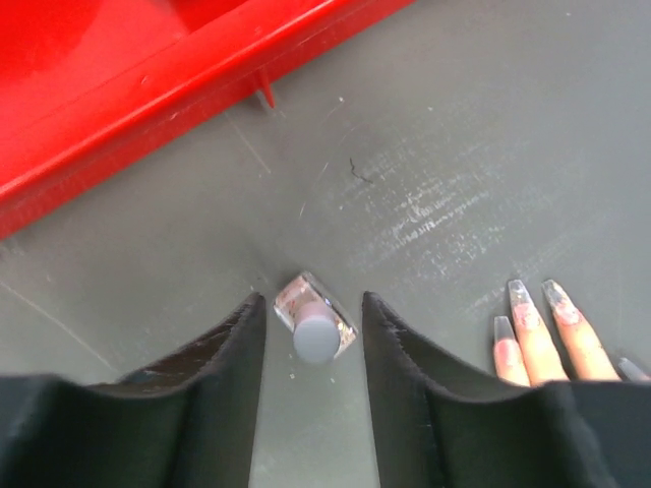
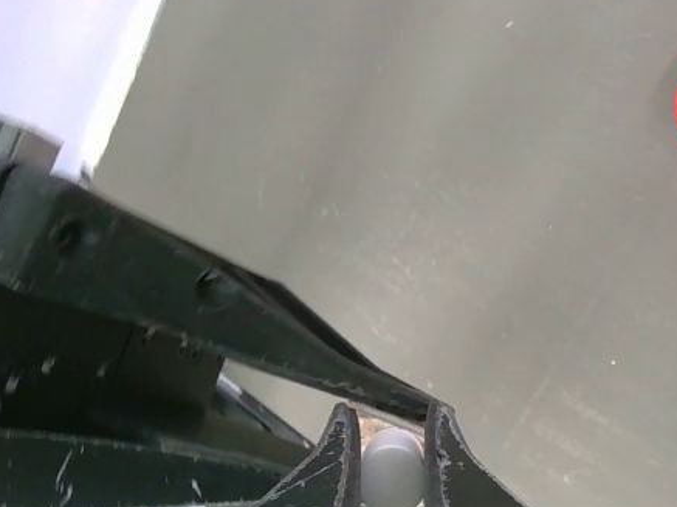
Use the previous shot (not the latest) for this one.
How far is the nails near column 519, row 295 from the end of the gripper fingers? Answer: approx. 11 cm
